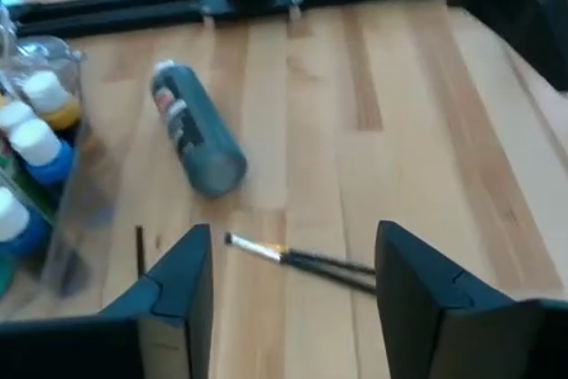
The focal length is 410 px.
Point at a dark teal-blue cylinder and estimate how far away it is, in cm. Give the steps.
Position in the image: (211, 157)
Endpoints: (171, 139), (218, 115)
Size in pixels = √((218 - 171)² + (139 - 115)²) = 53 px
Physical size ≈ 4.5 cm
Depth = focal length · physical size / size in pixels = 410 · 4.5 / 53 = 34.8 cm
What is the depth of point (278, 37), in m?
0.477
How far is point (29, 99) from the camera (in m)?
0.319
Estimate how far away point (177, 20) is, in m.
0.528
